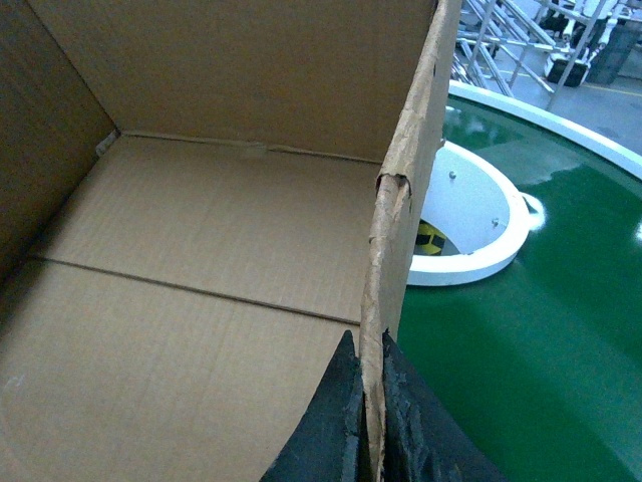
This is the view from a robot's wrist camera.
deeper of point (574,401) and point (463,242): point (463,242)
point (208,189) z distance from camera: 342mm
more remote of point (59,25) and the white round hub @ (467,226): the white round hub @ (467,226)
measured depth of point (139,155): 369mm
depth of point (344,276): 288mm
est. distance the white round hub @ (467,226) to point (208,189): 779mm
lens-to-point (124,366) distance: 267mm
